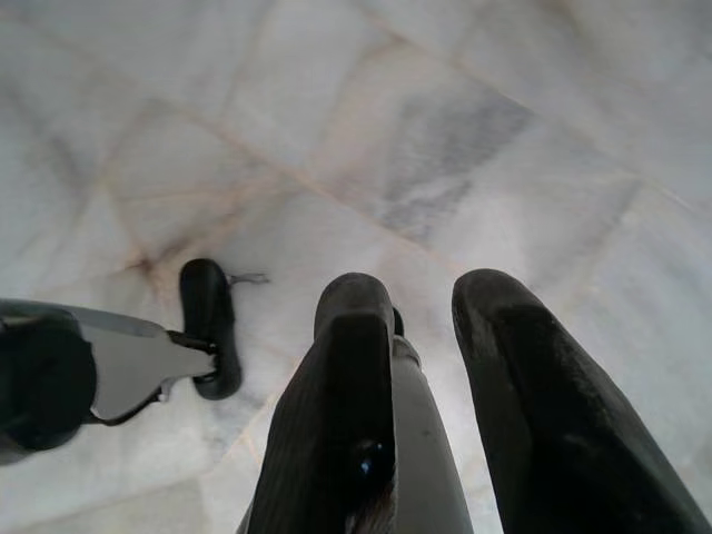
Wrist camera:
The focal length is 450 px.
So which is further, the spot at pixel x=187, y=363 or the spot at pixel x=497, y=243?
spot at pixel x=497, y=243
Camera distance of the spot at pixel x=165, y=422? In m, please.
0.641
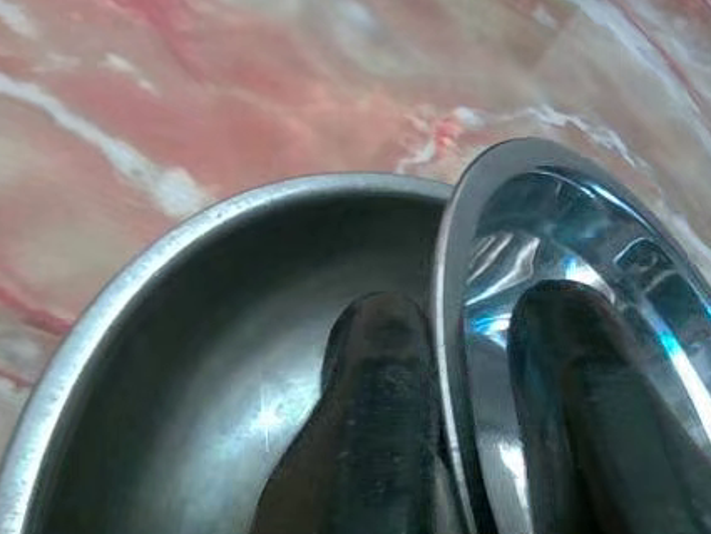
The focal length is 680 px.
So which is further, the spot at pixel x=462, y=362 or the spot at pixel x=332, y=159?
spot at pixel x=332, y=159
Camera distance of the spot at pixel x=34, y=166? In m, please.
0.167
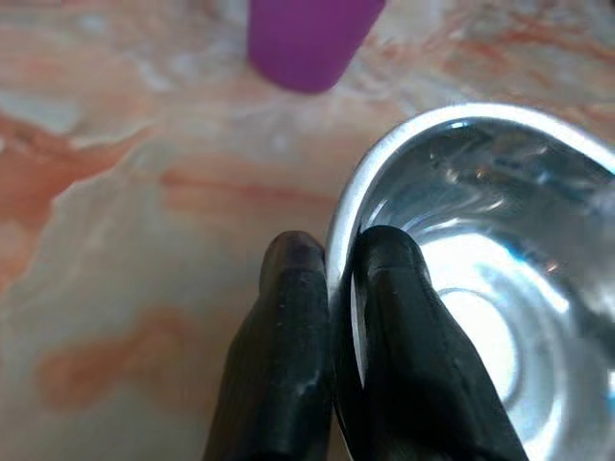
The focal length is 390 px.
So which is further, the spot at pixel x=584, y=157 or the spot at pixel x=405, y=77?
spot at pixel x=405, y=77
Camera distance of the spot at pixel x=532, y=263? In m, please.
0.151
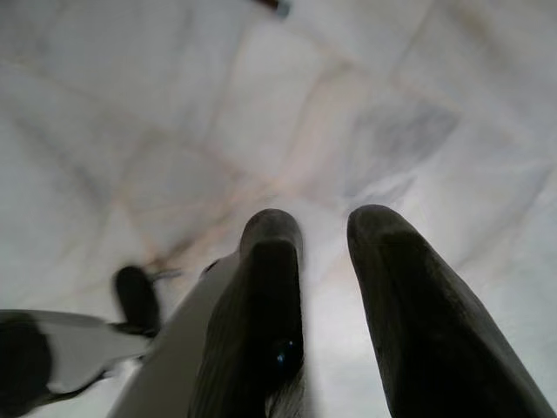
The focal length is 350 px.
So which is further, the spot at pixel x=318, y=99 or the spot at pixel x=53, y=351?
spot at pixel x=318, y=99
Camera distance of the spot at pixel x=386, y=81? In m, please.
0.604
